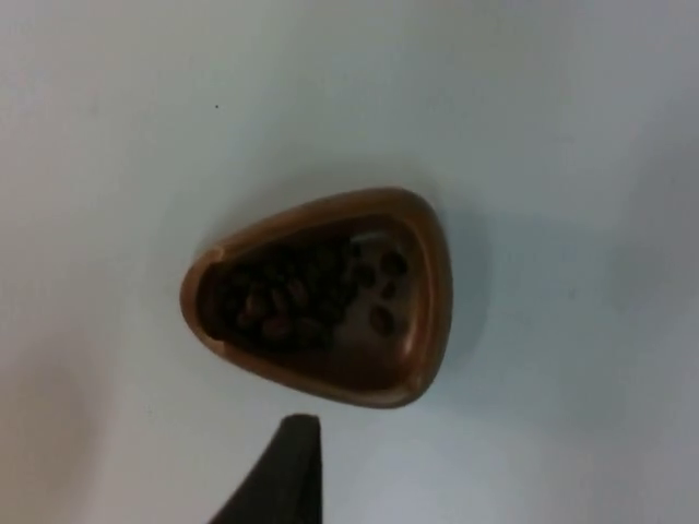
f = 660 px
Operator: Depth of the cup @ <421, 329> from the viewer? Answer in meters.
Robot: Estimated at 0.232 m.
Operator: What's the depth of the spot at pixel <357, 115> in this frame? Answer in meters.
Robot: Somewhere near 0.250 m.
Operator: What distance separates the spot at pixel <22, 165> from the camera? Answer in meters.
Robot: About 0.259 m from the camera.
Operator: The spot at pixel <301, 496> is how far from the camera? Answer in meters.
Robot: It's 0.088 m away.
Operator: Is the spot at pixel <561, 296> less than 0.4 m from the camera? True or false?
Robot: True.
